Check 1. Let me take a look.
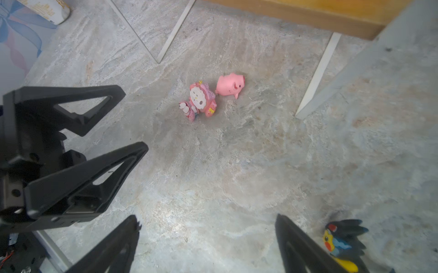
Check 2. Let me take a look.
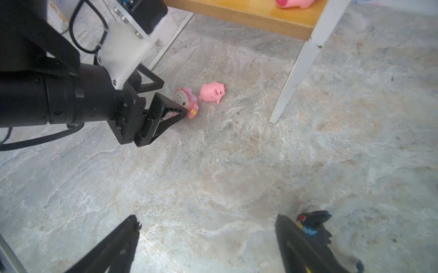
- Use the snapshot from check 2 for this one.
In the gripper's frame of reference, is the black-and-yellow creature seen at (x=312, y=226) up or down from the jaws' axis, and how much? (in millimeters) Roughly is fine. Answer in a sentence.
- Looking through the wrist camera, the vertical separation between the gripper's forward line and the black-and-yellow creature seen at (x=312, y=226) is 77 millimeters down.
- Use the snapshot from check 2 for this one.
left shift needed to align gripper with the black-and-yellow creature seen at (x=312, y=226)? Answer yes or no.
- no
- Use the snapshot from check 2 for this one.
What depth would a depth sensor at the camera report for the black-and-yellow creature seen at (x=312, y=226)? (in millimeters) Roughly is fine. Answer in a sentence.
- The black-and-yellow creature seen at (x=312, y=226) lies at roughly 175 millimeters from the camera.
